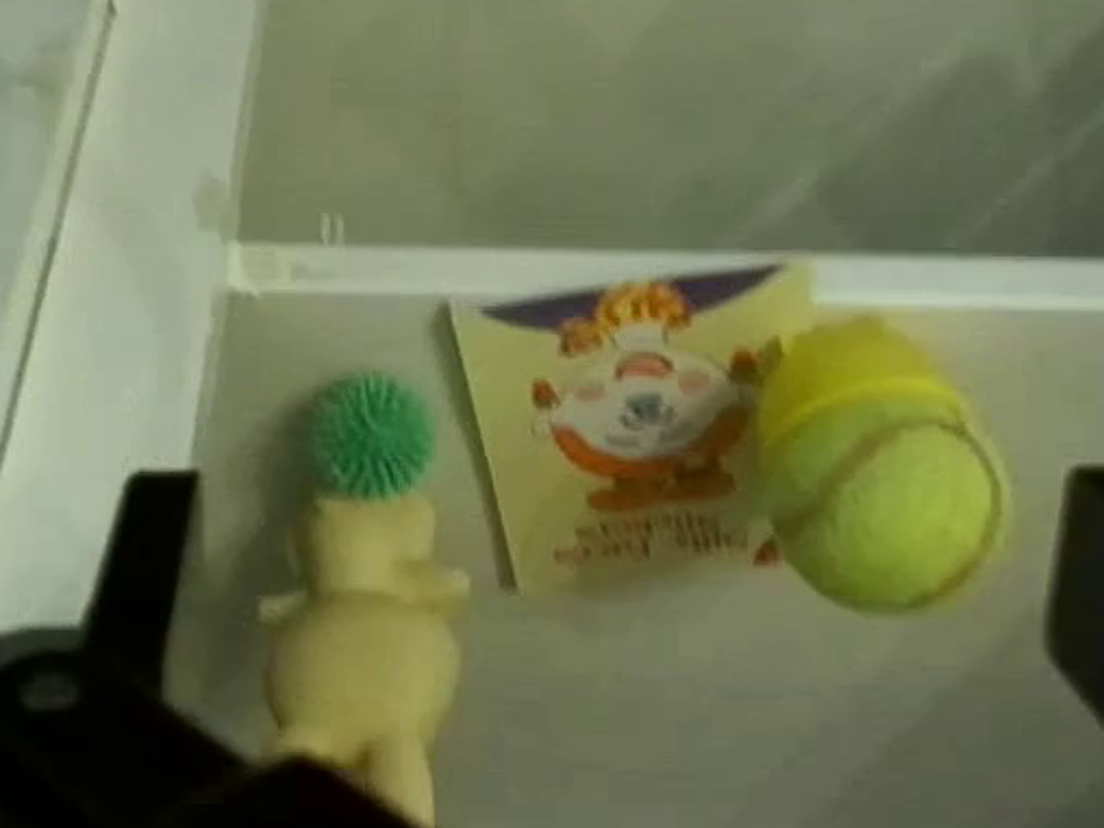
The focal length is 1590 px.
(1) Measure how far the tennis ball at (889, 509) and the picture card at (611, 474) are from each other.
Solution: 11.5 centimetres.
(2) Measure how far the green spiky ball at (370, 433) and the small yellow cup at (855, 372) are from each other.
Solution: 13.8 centimetres.
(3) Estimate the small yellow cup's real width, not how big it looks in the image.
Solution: 6.3 centimetres.
